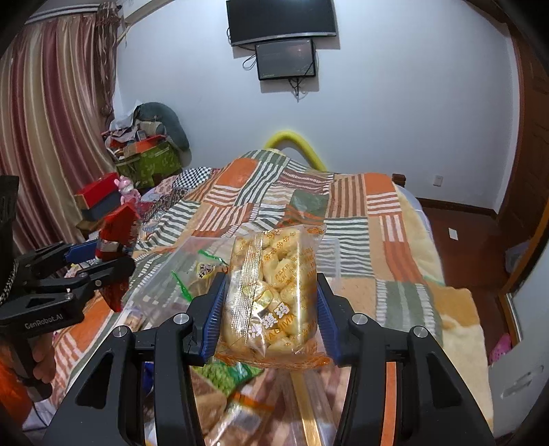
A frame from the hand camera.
The distance between the lens and the point at (169, 98) is 145.1 centimeters.
The distance between the lens and the point at (120, 97) is 148.7 centimeters.
The distance between the lens and the point at (268, 397) is 17.4 centimeters.
The distance between the lens and the point at (352, 227) is 51.5 centimeters.
